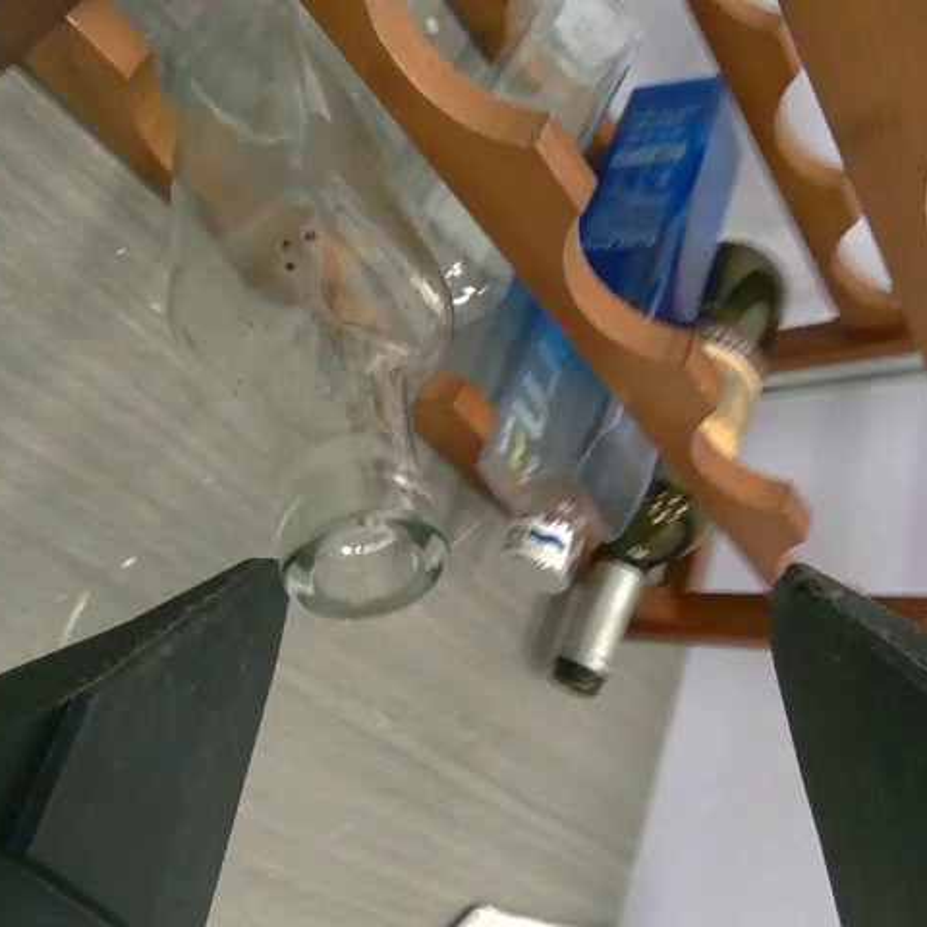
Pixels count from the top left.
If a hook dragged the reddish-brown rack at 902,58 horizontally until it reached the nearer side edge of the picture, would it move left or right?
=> Right.
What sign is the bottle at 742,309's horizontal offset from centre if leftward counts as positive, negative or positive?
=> Negative.
